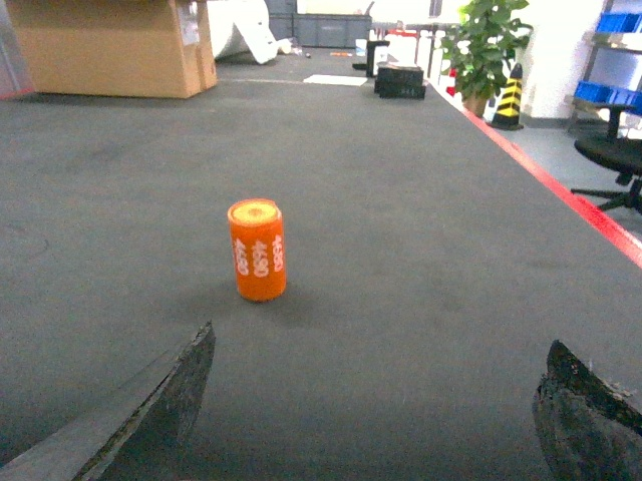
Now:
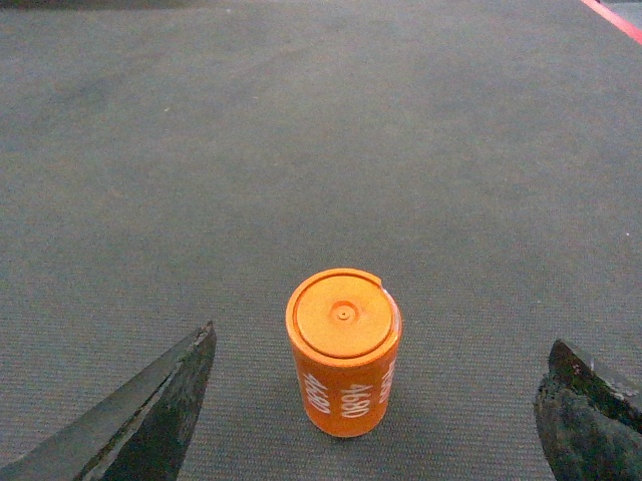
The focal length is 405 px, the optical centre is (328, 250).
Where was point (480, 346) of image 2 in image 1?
[343, 268]
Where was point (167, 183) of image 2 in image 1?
[162, 200]
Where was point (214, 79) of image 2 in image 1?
[197, 148]
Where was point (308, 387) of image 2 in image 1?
[237, 254]
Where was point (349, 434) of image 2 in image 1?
[260, 297]
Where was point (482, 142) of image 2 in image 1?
[372, 184]
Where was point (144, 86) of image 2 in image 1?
[147, 150]
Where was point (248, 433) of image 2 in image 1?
[205, 299]
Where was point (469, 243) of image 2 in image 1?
[349, 228]
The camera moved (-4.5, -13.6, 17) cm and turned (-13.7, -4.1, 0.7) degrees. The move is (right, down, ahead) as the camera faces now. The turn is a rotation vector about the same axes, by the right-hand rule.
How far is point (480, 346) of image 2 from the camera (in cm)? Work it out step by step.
Match in image 1: (343, 268)
Lens distortion: small
Without the rotation = (343, 268) rotated by (13.7, 4.1, -0.7) degrees = (372, 170)
Shift in y = 170 - 346 = -176 px
Pixels from centre = 170 - 250 = -80 px
Depth = (focal length * move down - pixels from centre * move ahead) / shift = (405 * (-13.6) - (-80) * 17) / (-176) = (-5508 - (-1360)) / (-176) = -4148 / (-176) = 23.6 cm
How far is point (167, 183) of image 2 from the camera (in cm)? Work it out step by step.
Match in image 1: (162, 200)
Lens distortion: small
Without the rotation = (162, 200) rotated by (13.7, 4.1, -0.7) degrees = (185, 101)
Shift in y = 101 - 183 = -82 px
Pixels from centre = 101 - 250 = -149 px
Depth = (focal length * move down - pixels from centre * move ahead) / shift = (405 * (-13.6) - (-149) * 17) / (-82) = (-5508 - (-2533)) / (-82) = -2975 / (-82) = 36.3 cm
